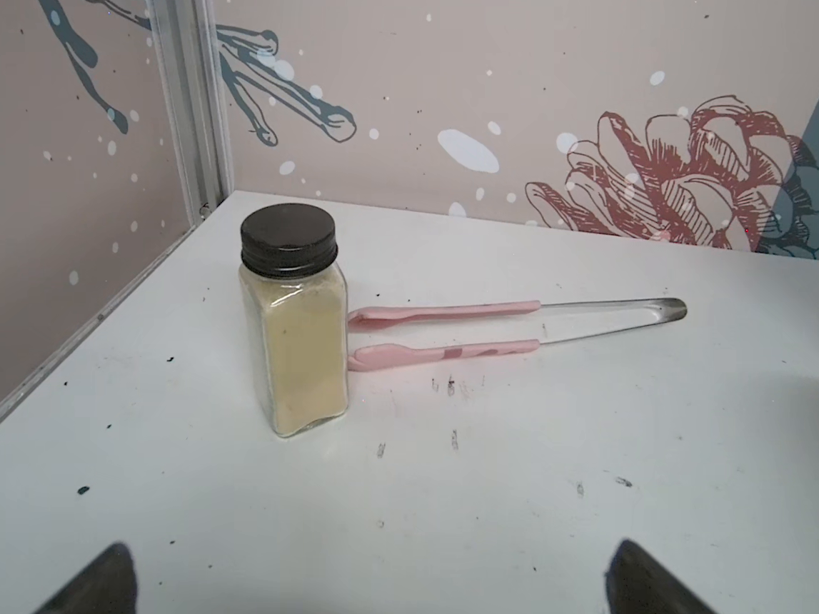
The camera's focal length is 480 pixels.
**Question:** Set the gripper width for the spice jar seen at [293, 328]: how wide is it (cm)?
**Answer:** 4.5 cm

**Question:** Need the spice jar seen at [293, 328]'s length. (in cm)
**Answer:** 10.8 cm

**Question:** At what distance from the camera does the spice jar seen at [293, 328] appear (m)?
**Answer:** 0.215 m

